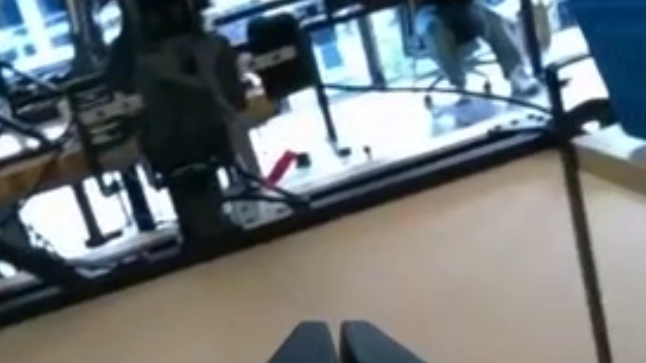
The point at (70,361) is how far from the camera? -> 55.9 cm
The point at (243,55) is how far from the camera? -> 61.1 cm
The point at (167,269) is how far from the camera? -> 67.7 cm
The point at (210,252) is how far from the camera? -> 68.3 cm
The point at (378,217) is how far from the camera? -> 67.0 cm
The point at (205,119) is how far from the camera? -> 59.2 cm
